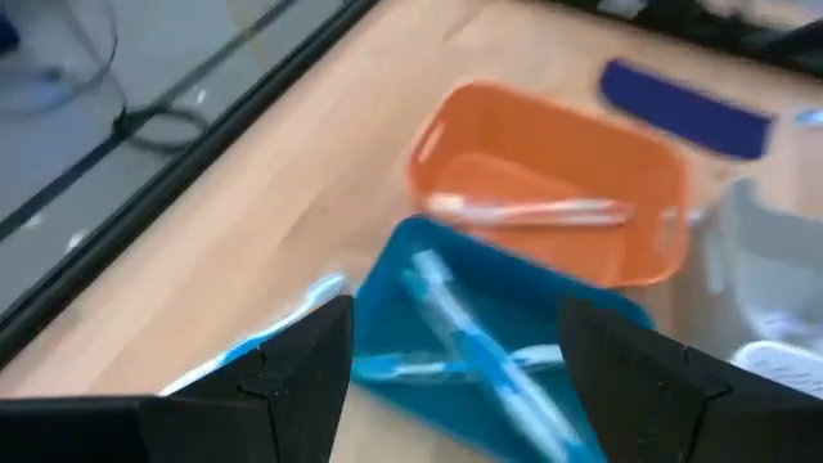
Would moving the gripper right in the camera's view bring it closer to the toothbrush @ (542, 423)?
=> yes
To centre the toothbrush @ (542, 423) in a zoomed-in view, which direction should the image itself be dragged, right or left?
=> left
